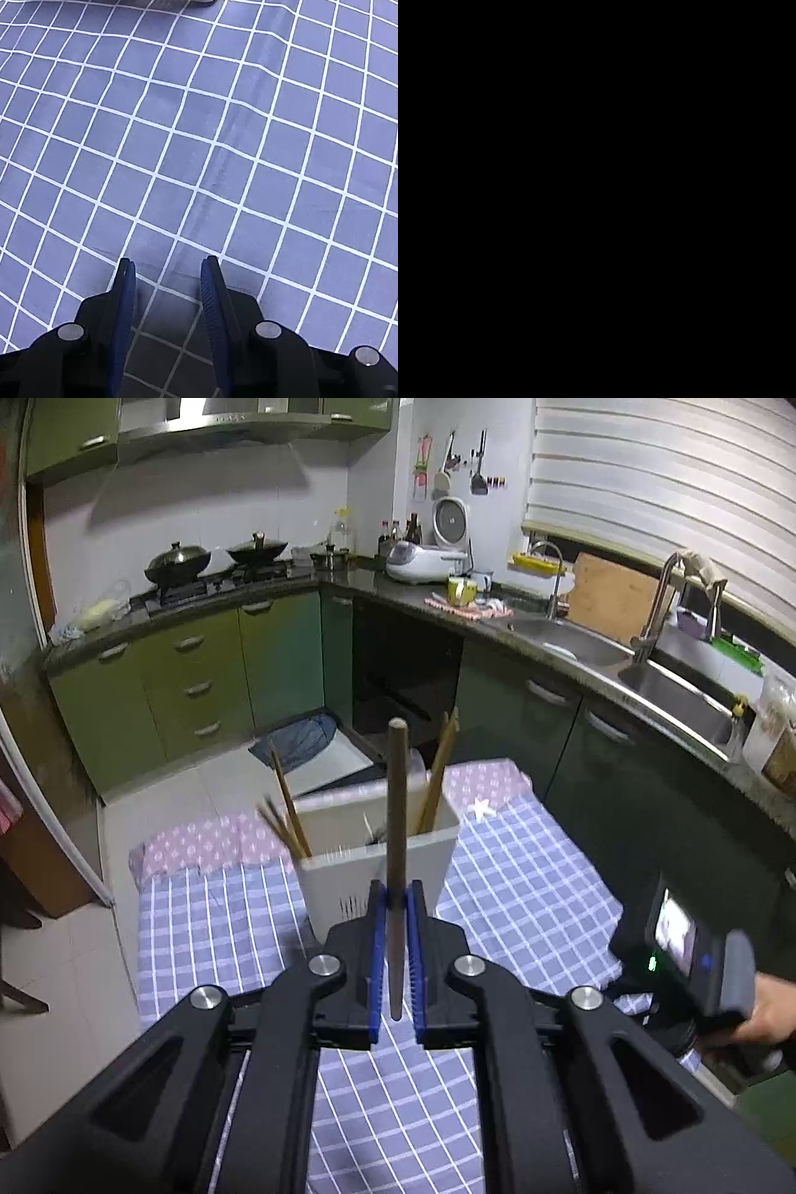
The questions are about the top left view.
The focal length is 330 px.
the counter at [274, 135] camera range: 17.9 cm
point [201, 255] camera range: 17.1 cm
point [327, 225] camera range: 16.6 cm
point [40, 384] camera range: 5.9 cm
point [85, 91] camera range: 19.9 cm
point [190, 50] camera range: 19.5 cm
